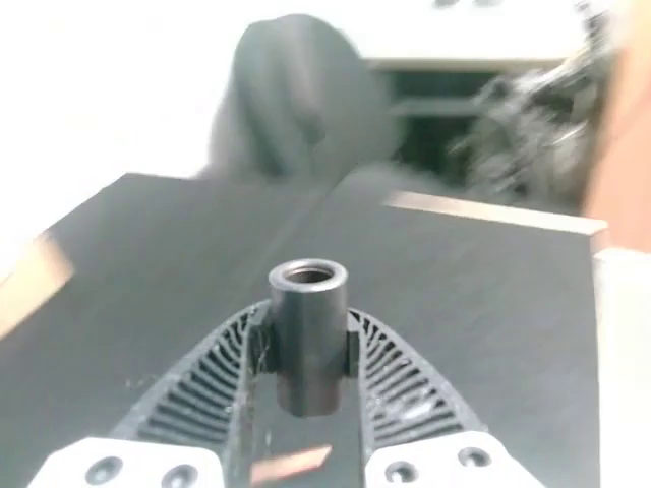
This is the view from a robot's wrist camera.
Q1. In this image, is the short dark grey metal sleeve narrower than 4 cm?
A1. Yes.

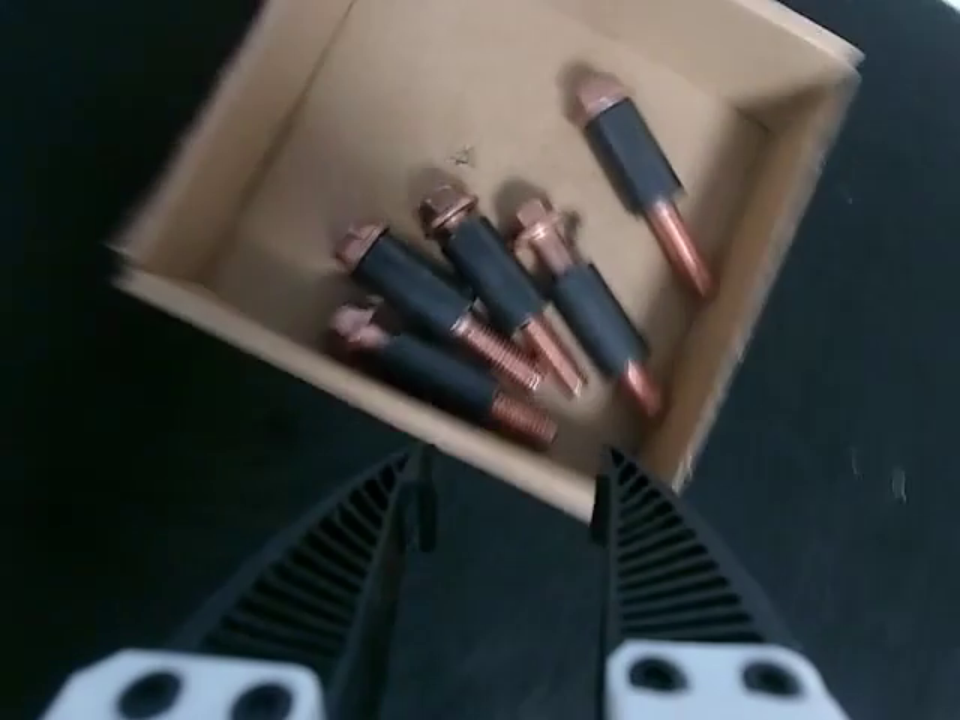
Q2. In this image, is the black cylindrical sleeve at [585, 300] narrower than 4 cm?
A2. Yes.

